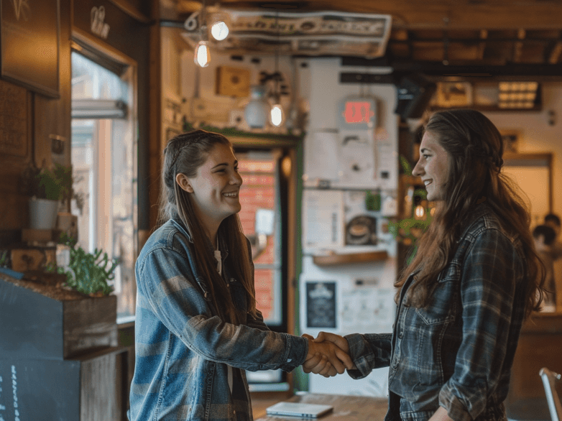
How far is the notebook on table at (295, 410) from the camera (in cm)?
276.1
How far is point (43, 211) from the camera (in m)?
4.070
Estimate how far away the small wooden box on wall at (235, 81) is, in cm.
744.1
